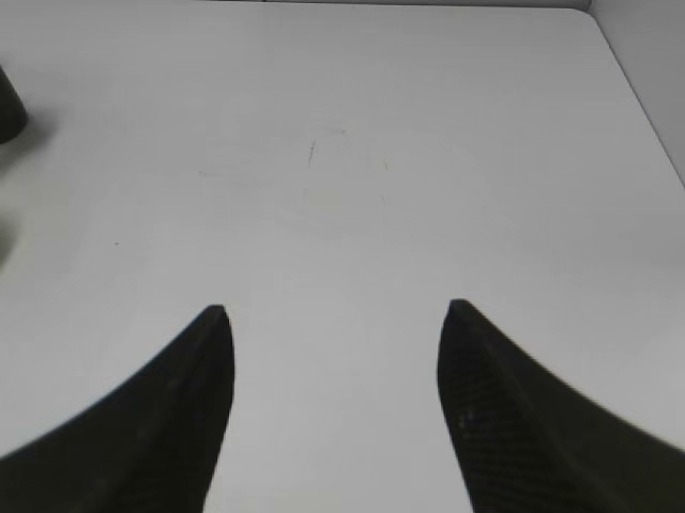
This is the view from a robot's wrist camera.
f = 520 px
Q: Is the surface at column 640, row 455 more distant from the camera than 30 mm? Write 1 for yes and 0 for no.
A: 1
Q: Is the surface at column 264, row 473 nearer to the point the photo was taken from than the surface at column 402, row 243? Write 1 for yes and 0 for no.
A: 1
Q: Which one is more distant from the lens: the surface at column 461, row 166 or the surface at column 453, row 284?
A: the surface at column 461, row 166
